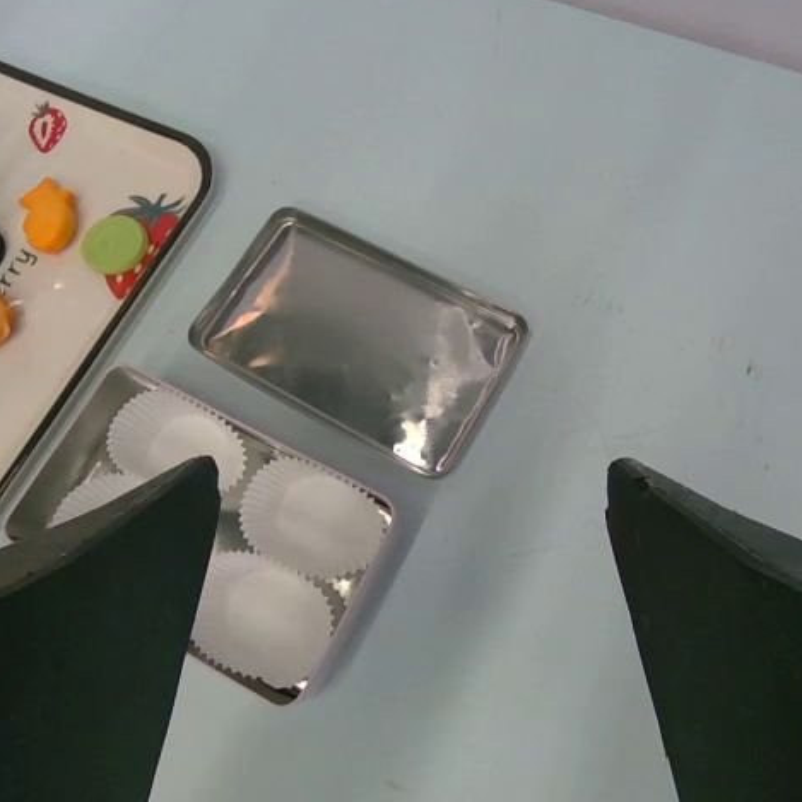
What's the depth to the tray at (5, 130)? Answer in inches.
about 19.9 in
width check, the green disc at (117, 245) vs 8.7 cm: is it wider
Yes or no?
no
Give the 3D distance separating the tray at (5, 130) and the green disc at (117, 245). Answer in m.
about 0.154 m
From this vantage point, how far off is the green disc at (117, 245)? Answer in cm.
about 45.6 cm
